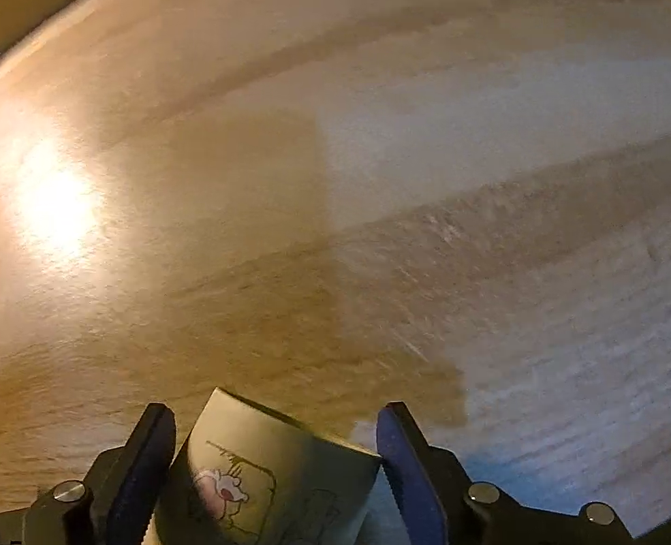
sensor-to-point at (x=392, y=284) distance = 16 centimeters.
sensor-to-point at (x=533, y=506) distance = 13 centimeters.
sensor-to-point at (x=274, y=138) distance = 19 centimeters.
